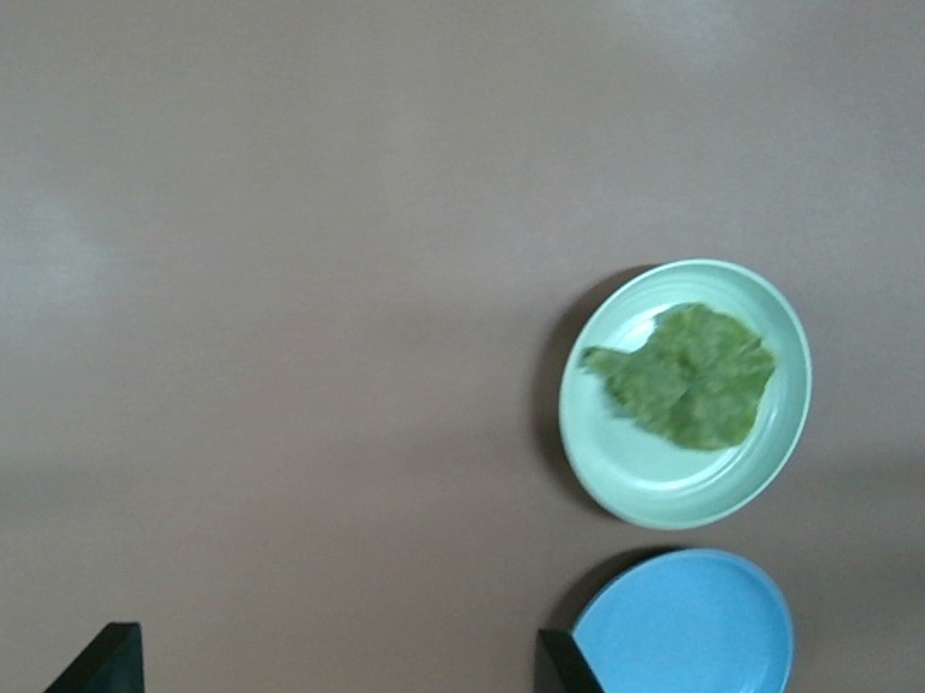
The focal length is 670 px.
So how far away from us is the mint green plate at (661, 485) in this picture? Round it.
The mint green plate at (661, 485) is at a depth of 50 centimeters.

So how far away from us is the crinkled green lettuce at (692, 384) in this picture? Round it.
The crinkled green lettuce at (692, 384) is at a depth of 49 centimeters.

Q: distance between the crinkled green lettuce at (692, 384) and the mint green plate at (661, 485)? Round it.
distance from the crinkled green lettuce at (692, 384) to the mint green plate at (661, 485) is roughly 8 centimeters

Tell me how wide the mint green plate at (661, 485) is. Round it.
In reality, the mint green plate at (661, 485) is 20 centimeters wide.

